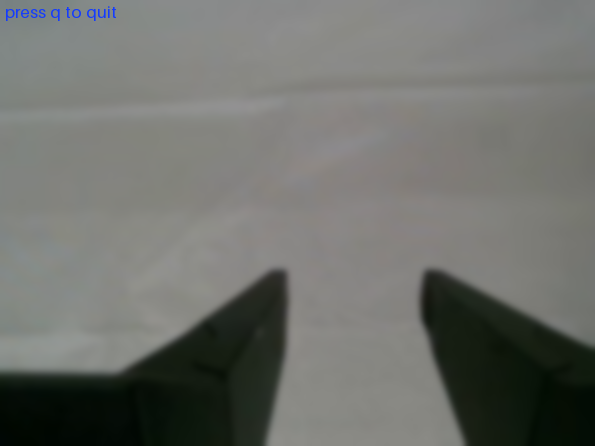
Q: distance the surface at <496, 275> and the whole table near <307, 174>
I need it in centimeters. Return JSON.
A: {"result_cm": 14.8}
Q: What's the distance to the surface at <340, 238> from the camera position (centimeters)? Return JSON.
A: {"result_cm": 28.9}
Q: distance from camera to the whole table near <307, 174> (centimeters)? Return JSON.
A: {"result_cm": 30.2}
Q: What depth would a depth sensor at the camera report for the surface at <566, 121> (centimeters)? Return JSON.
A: {"result_cm": 28.6}
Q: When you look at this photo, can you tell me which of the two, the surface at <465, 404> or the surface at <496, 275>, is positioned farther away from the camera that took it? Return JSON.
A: {"result": "surface at <496, 275>"}
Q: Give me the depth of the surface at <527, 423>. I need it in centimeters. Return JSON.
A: {"result_cm": 6.1}
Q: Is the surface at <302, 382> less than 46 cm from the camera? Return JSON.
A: {"result": true}
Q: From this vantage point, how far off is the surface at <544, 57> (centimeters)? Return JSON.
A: {"result_cm": 29.5}
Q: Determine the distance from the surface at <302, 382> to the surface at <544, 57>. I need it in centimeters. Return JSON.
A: {"result_cm": 29.2}
